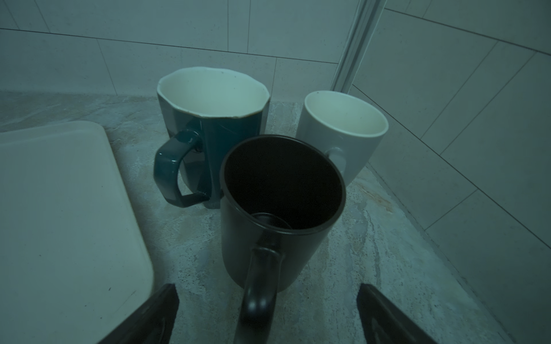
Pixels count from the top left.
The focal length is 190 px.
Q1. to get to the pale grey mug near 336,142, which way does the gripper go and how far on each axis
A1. It needs 6.3cm to the right, 4.4cm up and 9.9cm forward.

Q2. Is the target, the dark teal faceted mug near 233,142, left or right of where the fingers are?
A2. For the dark teal faceted mug near 233,142, it's left.

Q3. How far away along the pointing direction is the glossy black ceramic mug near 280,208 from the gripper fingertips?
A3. 10.6cm.

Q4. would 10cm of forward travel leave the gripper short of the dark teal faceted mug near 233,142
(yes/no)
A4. No

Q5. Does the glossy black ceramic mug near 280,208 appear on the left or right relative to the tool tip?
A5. Should be right.

